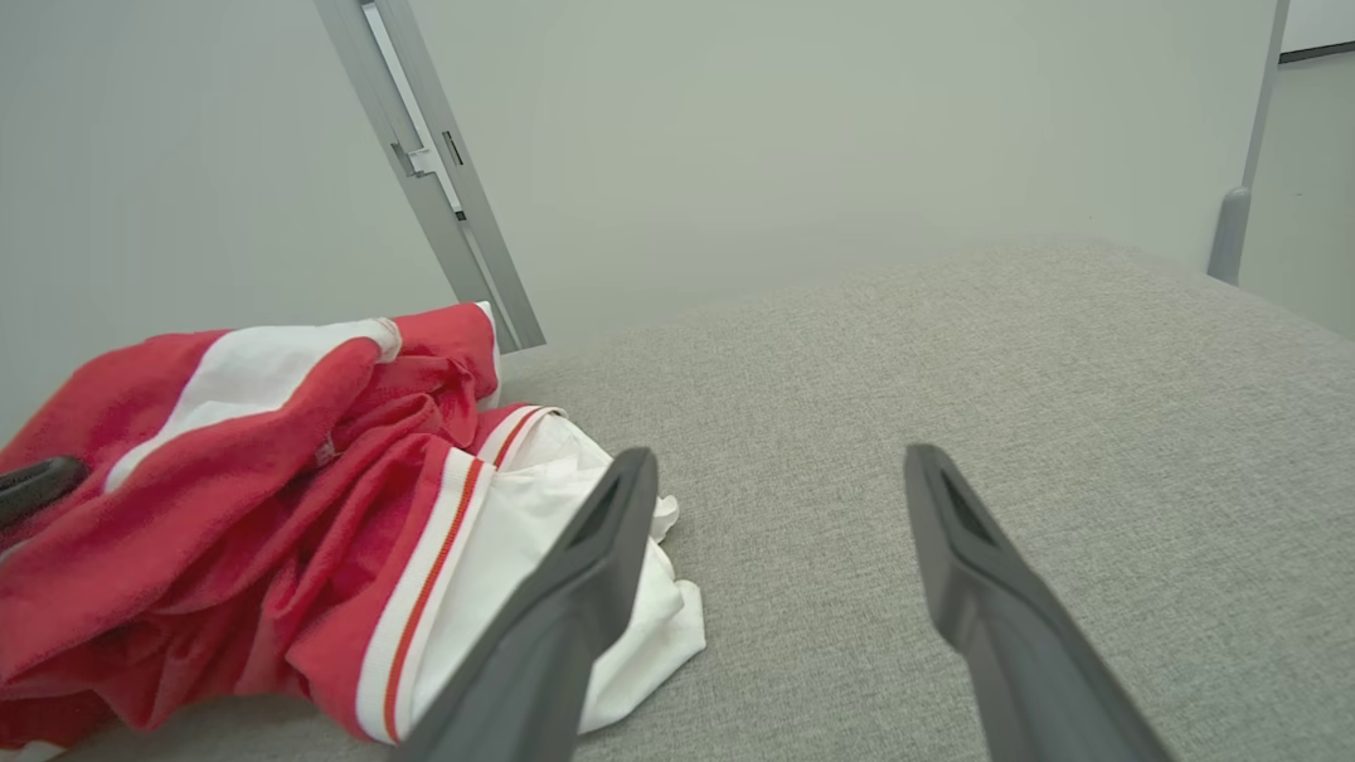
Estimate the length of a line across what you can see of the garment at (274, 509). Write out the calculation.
True size ~ 12.5 cm
Endpoints: (267, 327), (282, 692)
Size in the image = sqrt((282 - 267)**2 + (692 - 327)**2) = 365 px
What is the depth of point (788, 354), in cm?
37.4
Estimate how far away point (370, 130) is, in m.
0.63
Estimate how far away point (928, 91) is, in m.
0.69
